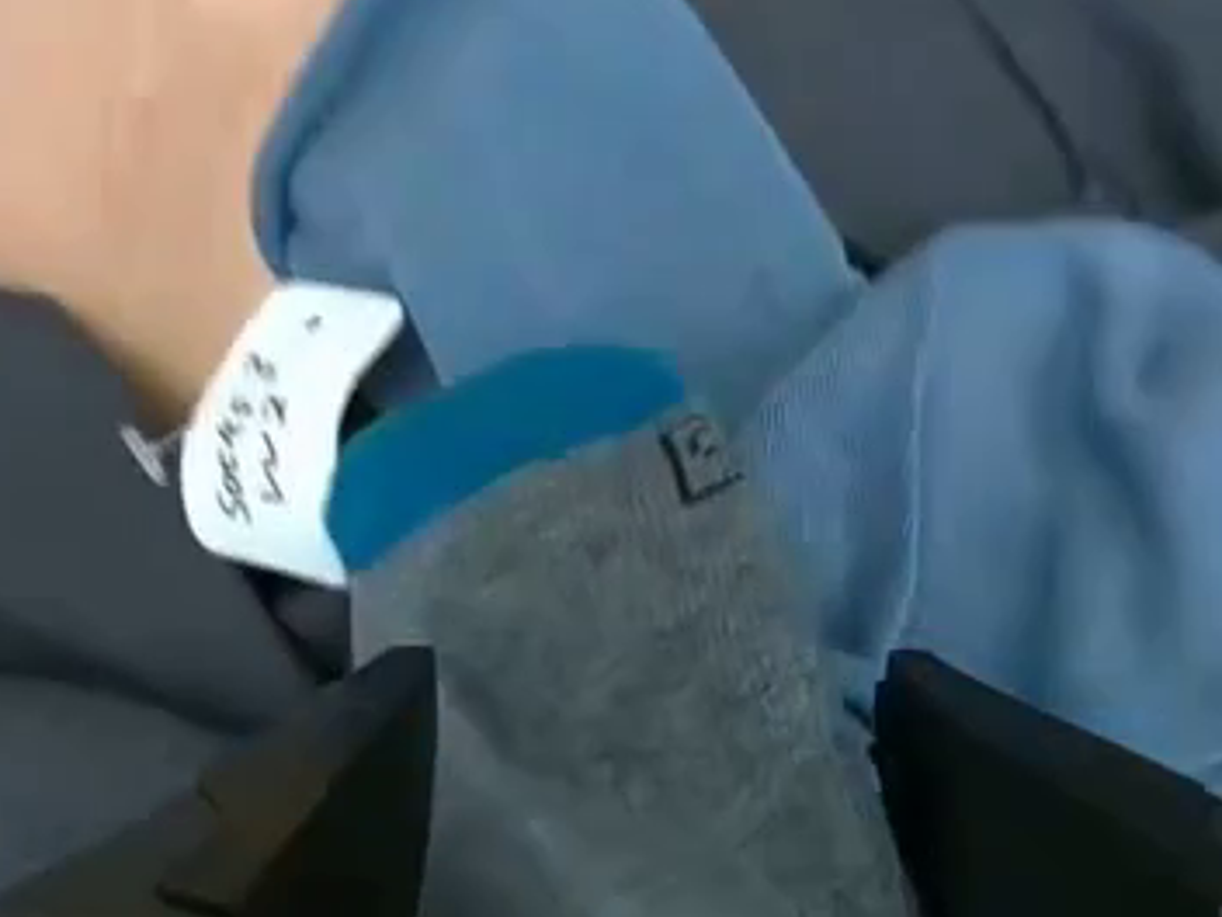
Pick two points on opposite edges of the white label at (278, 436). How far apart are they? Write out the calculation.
Real span: about 4.7 cm
Edge pixels: (248, 563), (316, 283)
Span in the image = sqrt((316 - 248)^2 + (563 - 283)^2) = 288 px
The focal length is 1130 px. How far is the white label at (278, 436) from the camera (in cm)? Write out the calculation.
Depth = focal length * real span / span in the image = 1130 * 4.7 / 288 = 18.4 cm
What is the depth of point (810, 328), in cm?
16.6
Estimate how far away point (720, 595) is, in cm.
11.0
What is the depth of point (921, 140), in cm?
18.0
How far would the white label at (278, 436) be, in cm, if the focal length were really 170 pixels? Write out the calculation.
Depth = focal length * real span / span in the image = 170 * 4.7 / 288 = 2.8 cm
